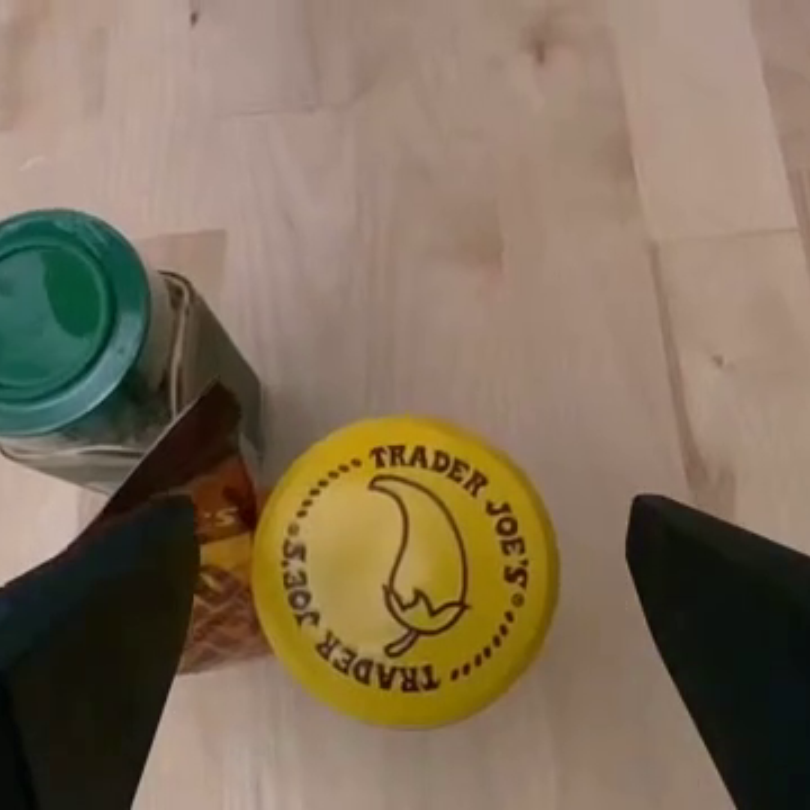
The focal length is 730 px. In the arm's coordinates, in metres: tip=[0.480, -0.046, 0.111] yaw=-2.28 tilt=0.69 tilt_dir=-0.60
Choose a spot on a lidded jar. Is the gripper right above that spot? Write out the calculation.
Lidded jar: at (403, 570)
Where the gripper would land: (410, 542)
Gap right in the image ≈ 0.000 m
Gap up in the image ≈ -0.004 m
Image right, in the arm's axes = (cos(yaw), sin(yaw)) = (cos(-2.28), sin(-2.28)) = (-0.651, -0.759)
Image up, in the arm's axes = (-sin(yaw), cos(yaw)) = (0.759, -0.651)
Move = gap right × image right + gap up × image up = 0.000 × (-0.651, -0.759) + (-0.004) × (0.759, -0.651) = (-0.003, 0.003) m
Goal = tip + move = (0.480, -0.046) + (-0.003, 0.003) = (0.477, -0.043) m
Length of the move = √((-0.003)² + 0.003²) = 0.004 m
Lined up (within 0.02 m)? 0.004 < 0.02, so yes
